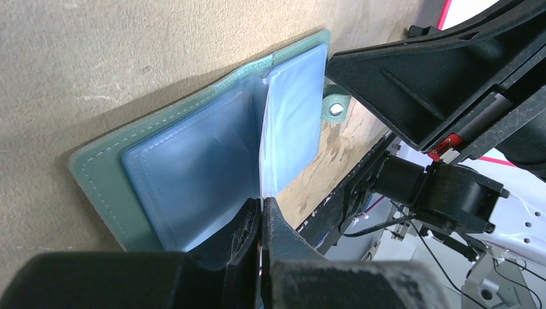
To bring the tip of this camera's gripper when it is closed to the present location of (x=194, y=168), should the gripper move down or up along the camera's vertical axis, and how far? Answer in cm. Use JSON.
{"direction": "up", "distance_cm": 2.0}

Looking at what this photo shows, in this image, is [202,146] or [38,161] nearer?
[38,161]

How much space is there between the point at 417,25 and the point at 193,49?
33.4 centimetres

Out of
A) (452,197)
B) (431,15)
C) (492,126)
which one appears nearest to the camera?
(492,126)

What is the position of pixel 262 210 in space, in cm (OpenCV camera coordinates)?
(-0.6, 2.3, 12.2)

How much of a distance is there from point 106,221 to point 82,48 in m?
0.060

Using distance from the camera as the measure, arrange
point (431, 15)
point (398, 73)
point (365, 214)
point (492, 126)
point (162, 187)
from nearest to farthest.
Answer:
1. point (162, 187)
2. point (492, 126)
3. point (398, 73)
4. point (431, 15)
5. point (365, 214)

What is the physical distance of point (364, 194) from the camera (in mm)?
379

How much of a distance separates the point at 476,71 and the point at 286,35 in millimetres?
105

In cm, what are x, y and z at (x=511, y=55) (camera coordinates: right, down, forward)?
(11.7, -5.1, 13.6)

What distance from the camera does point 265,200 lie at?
13.4 cm

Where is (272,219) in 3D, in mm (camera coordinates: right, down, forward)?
(-2, 24, 107)

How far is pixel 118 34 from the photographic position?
85 mm

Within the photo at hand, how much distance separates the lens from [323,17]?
17.1 centimetres

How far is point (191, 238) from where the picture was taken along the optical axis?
0.141 meters

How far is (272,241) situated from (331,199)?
0.251 meters

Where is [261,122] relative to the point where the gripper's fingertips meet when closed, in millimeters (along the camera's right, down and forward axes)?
(-1, -44, 3)

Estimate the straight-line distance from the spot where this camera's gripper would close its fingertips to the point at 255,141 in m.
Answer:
0.036

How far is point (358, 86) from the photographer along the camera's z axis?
18.0 cm

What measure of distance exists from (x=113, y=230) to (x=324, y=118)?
157 mm

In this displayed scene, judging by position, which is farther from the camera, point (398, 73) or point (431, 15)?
point (431, 15)

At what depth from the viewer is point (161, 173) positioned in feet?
0.366

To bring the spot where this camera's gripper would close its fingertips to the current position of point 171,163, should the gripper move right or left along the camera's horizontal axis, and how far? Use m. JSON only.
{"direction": "left", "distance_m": 0.036}

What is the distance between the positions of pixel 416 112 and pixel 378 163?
0.772ft

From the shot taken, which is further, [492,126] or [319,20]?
[319,20]

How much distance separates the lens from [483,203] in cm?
33.0

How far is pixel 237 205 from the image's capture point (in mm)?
166
